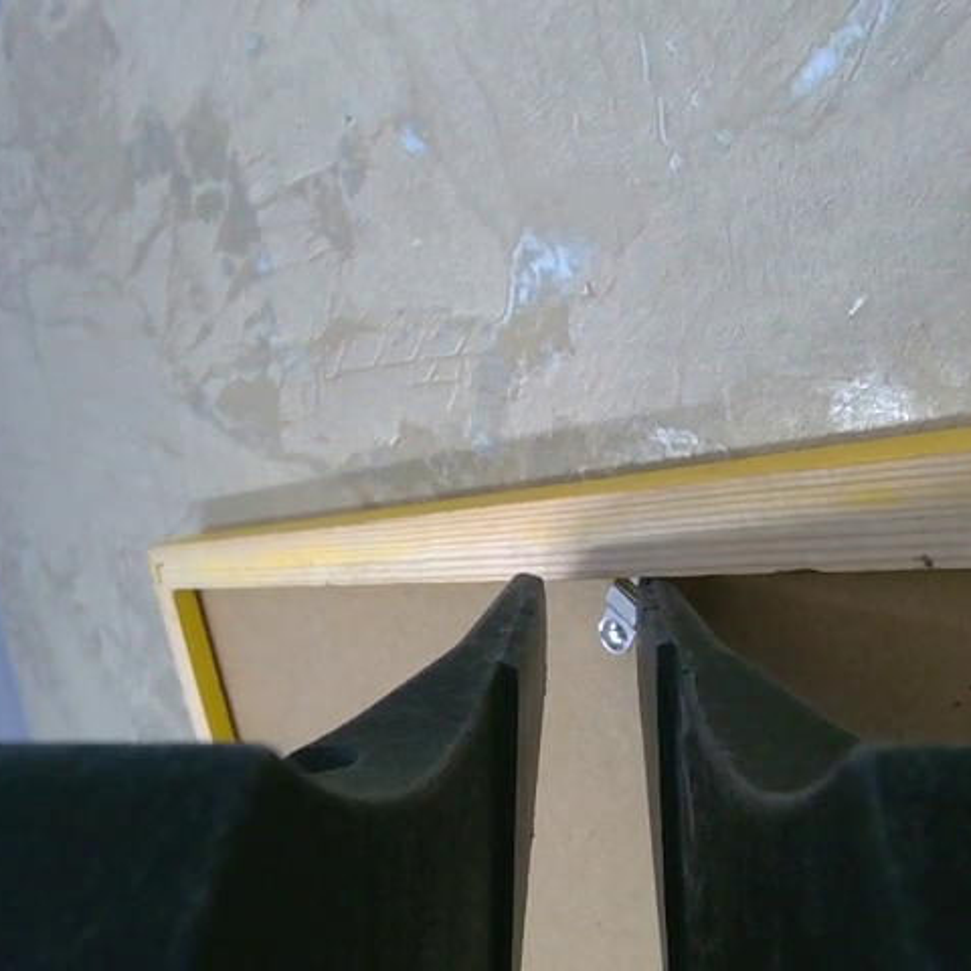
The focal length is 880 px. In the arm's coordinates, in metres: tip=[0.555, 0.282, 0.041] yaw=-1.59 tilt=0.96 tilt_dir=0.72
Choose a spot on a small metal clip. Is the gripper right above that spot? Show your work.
Small metal clip: at (620, 622)
Going straight down, the gripper lands at: (665, 563)
Offset right in the picture ~ -0.010 m
Offset up in the picture ~ -0.013 m
Picture right, in the arm's axes = (cos(yaw), sin(yaw)) = (cos(-1.59), sin(-1.59)) = (-0.019, -1.000)
Picture up, in the arm's axes = (-sin(yaw), cos(yaw)) = (1.000, -0.019)
Move = offset right * picture right + offset up * picture up = -0.010 * (-0.019, -1.000) + (-0.013) * (1.000, -0.019) = (-0.013, 0.010) m
New position = tip + move = (0.555, 0.282) + (-0.013, 0.010) = (0.542, 0.292) m
Distance to move = sqrt((-0.013)**2 + 0.010**2) = 0.016 m
Lined up (within 0.02 m)? 0.016 < 0.02, so yes
